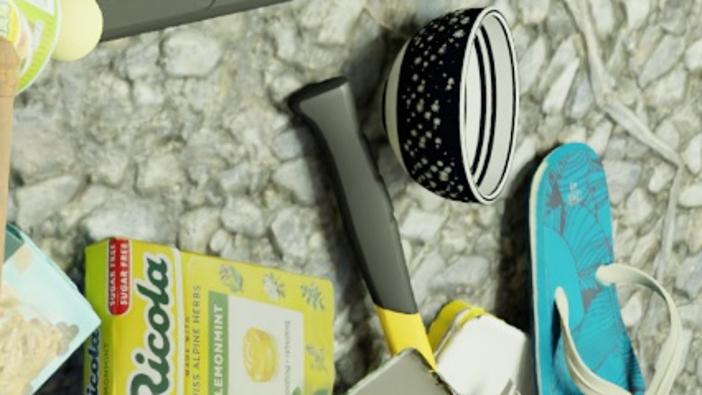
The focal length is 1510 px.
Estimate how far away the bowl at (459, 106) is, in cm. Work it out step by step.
Endpoints: (455, 11), (456, 202)
Physical size ≈ 12.0 cm
Size in the image = √((456 - 455)² + (202 - 11)²) = 191 px
Distance = focal length · physical size / size in the image = 1510 · 12.0 / 191 = 94.9 cm
